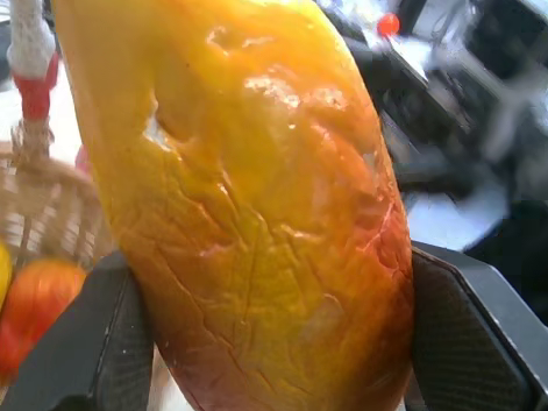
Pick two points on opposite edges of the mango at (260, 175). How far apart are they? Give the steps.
Physical span ~ 4.7 cm
Endpoints: (110, 228), (381, 134)
Apparent span = sqrt((381 - 110)**2 + (228 - 134)**2) = 287 px
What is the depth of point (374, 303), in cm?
7.3
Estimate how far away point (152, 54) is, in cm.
6.5
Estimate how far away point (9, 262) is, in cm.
27.5
